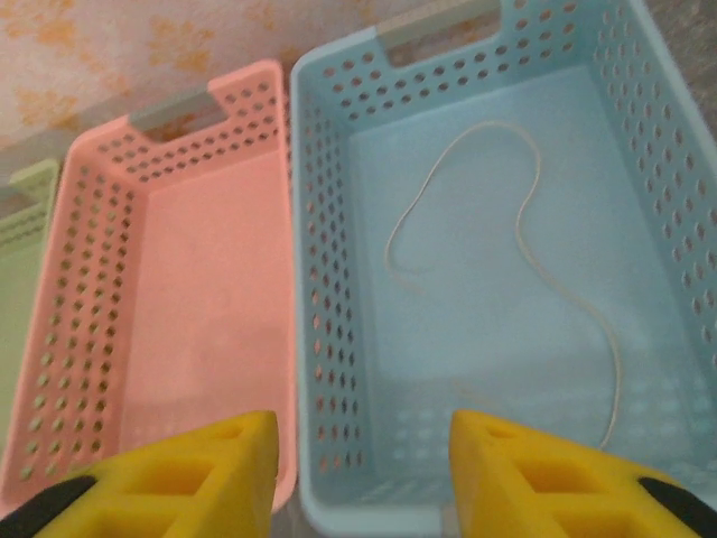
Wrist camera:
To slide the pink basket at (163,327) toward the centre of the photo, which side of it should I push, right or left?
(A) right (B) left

(B) left

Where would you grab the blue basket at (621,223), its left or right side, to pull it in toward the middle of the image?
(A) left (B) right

(A) left

